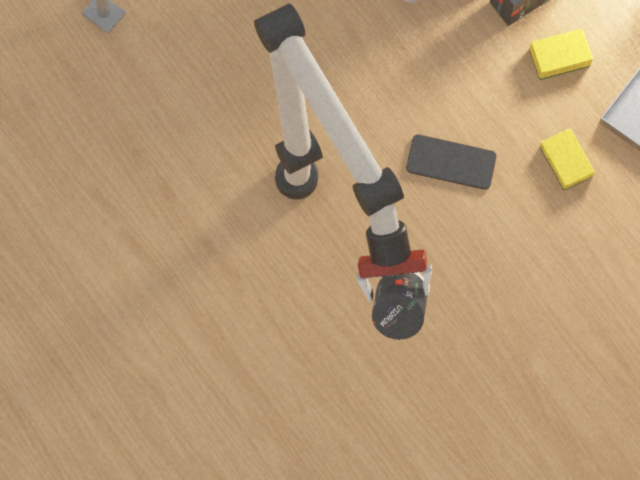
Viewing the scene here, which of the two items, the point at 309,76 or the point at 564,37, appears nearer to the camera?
the point at 309,76

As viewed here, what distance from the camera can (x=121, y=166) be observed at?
4.58 m

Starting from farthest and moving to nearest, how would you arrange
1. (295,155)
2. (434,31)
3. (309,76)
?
(434,31) > (295,155) > (309,76)

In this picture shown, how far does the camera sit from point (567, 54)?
4639 millimetres

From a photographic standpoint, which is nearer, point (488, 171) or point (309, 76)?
point (309, 76)

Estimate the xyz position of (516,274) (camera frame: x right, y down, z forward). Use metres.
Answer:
(0.362, 0.064, 4.540)

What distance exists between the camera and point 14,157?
4.57 m

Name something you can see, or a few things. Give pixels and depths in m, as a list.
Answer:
- sponge [560, 54]: 4.638 m
- jar [399, 306]: 4.168 m

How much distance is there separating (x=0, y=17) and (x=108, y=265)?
534 mm

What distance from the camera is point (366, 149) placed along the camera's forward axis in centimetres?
410.8

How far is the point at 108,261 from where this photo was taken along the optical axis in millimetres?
4518

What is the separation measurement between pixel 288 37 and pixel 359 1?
650mm

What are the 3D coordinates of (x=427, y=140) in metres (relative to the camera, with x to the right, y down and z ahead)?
(0.201, -0.186, 4.605)

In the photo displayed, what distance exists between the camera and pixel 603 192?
15.075 feet

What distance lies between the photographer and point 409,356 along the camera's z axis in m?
4.48

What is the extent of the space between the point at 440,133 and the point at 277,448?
677 millimetres

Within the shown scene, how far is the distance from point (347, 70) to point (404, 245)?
1.980 feet

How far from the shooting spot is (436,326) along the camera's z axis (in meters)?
4.50
